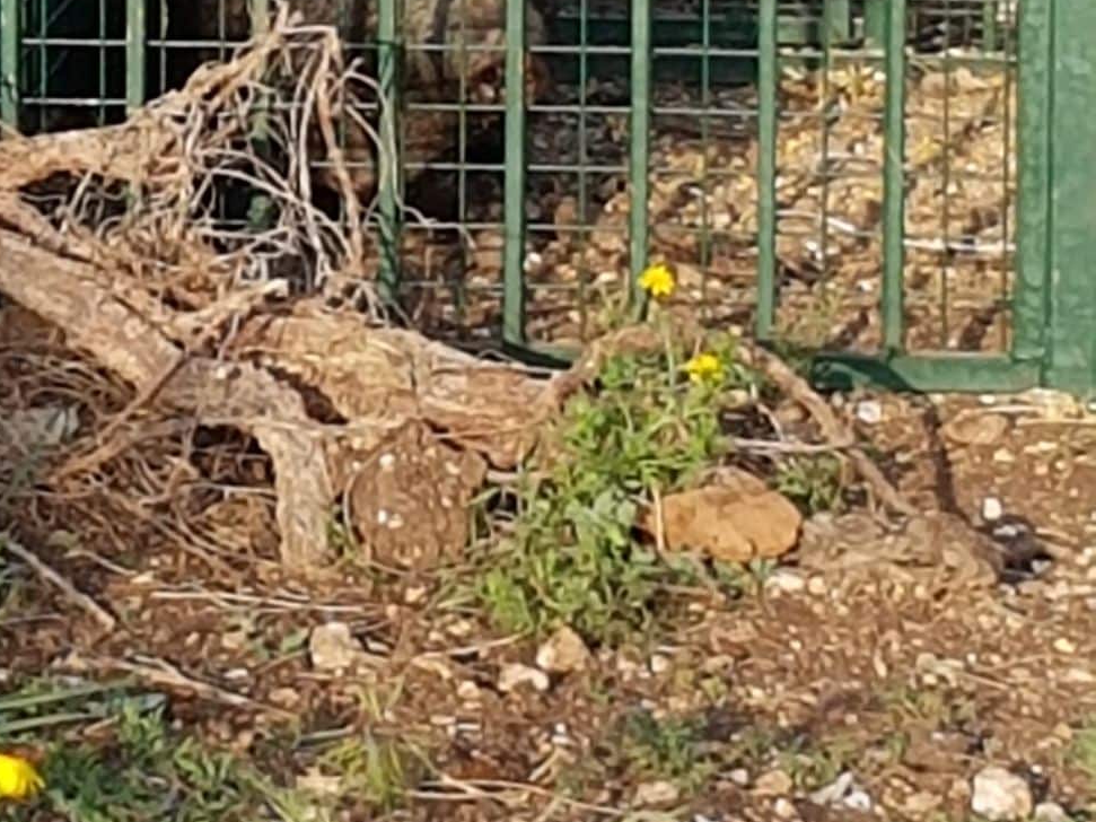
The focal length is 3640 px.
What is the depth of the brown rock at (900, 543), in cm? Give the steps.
Opposite edges: (800, 542), (1003, 557)
True span ≈ 27.4 cm
Span in the image = √((1003 − 800)² + (557 − 542)²) = 204 px
Distance = focal length × true span / span in the image = 3640 × 27.4 / 204 = 488.9 cm
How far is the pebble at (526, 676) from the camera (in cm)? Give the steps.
Opposite edges: (496, 681), (550, 679)
True span ≈ 6.8 cm
Span in the image = √((550 − 496)² + (681 − 679)²) = 54 px
Distance = focal length × true span / span in the image = 3640 × 6.8 / 54 = 458.4 cm
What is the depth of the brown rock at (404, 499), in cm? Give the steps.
Opposite edges: (414, 422), (414, 574)
True span ≈ 20.4 cm
Span in the image = 574 − 422 = 152 px
Distance = focal length × true span / span in the image = 3640 × 20.4 / 152 = 488.5 cm
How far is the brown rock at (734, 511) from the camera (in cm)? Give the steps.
Opposite edges: (655, 504), (801, 534)
True span ≈ 20.1 cm
Span in the image = √((801 − 655)² + (534 − 504)²) = 149 px
Distance = focal length × true span / span in the image = 3640 × 20.1 / 149 = 491.0 cm
